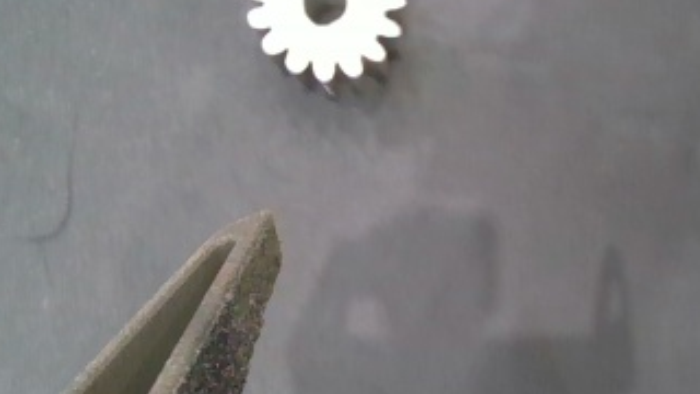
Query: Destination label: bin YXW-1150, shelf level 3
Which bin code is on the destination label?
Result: The bin code on the label is YXW-1150.
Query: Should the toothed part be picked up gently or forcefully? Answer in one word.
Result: Gently
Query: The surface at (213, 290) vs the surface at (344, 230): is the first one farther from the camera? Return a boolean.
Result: False
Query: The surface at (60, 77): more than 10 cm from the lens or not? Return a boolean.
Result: True
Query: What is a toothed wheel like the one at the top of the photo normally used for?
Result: It is normally used to pass turning motion from one part of a machine to another.
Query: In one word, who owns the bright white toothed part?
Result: Unknown
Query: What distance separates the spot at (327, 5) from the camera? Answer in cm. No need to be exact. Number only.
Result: 26
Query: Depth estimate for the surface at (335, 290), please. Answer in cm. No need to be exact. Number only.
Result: 28
